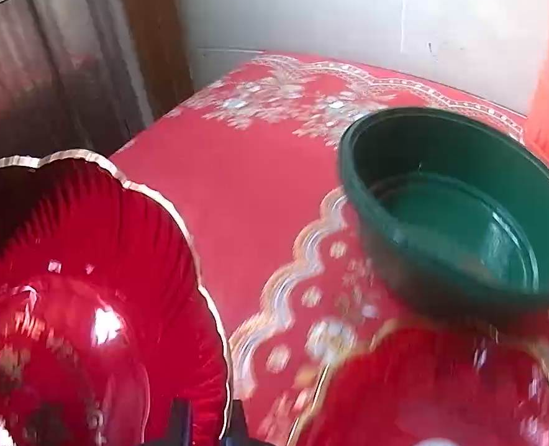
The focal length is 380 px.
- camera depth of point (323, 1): 49.8 centimetres
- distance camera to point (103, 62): 54.8 centimetres
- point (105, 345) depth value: 14.8 centimetres
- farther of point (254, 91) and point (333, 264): point (254, 91)
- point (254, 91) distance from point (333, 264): 28.1 centimetres
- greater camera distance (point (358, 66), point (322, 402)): point (358, 66)
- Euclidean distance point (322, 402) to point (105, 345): 9.8 centimetres
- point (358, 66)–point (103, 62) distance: 39.1 centimetres
